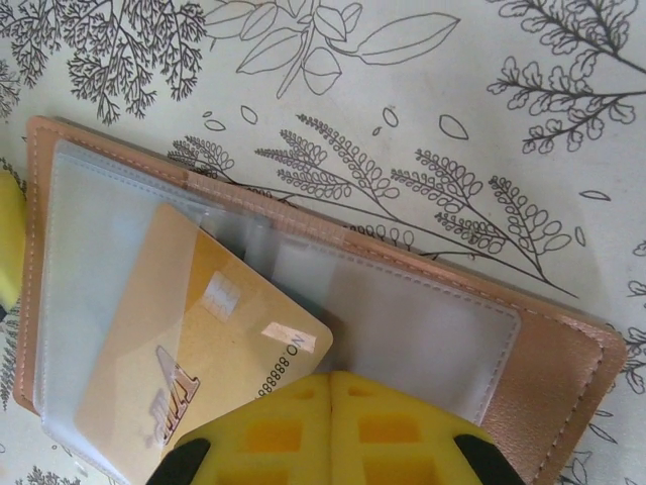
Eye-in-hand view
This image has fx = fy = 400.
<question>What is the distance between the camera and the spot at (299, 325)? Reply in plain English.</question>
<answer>The estimated depth of the spot at (299, 325) from the camera is 0.094 m.</answer>
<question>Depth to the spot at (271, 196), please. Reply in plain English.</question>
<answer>The distance between the lens and the spot at (271, 196) is 0.097 m.</answer>
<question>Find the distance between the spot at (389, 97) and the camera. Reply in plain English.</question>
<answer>The camera sees the spot at (389, 97) at a depth of 0.083 m.</answer>
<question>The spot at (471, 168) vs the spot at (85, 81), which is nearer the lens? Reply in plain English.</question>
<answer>The nearer to the camera, of the spot at (471, 168) and the spot at (85, 81), is the spot at (471, 168).</answer>
